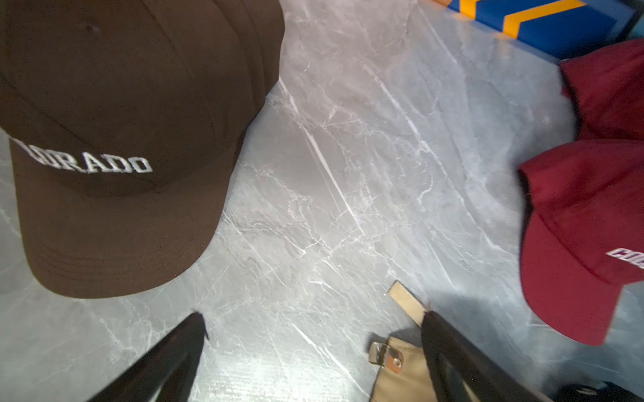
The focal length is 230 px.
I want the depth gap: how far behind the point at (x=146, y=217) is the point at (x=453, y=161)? Estimated 11.5 cm.
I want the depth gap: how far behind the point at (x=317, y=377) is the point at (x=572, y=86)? Estimated 13.7 cm.
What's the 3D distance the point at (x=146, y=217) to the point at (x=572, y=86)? I get 60.2 cm.
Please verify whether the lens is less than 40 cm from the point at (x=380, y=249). Yes
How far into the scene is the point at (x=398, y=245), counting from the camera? Depth: 26.1 cm.
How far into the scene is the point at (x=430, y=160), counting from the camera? It's roughly 28.6 cm from the lens.
